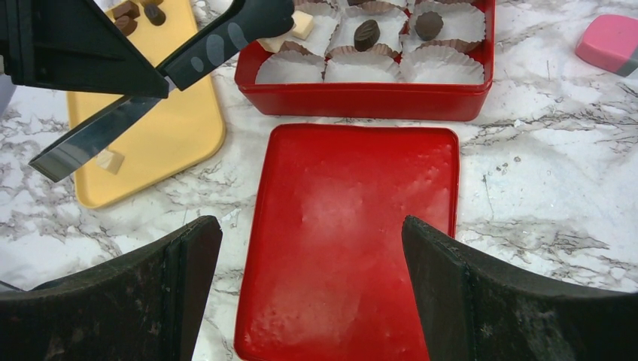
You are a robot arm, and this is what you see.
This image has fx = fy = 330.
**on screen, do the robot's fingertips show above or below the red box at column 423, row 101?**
below

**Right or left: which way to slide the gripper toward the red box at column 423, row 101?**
right

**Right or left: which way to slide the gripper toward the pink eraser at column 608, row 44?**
right

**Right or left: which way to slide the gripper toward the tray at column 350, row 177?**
right

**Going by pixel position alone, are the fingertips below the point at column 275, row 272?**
no

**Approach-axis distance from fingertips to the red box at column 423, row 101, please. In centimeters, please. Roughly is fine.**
17 centimeters

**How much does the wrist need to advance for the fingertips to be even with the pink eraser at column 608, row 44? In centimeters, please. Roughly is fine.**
20 centimeters

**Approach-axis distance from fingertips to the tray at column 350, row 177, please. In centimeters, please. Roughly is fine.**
14 centimeters

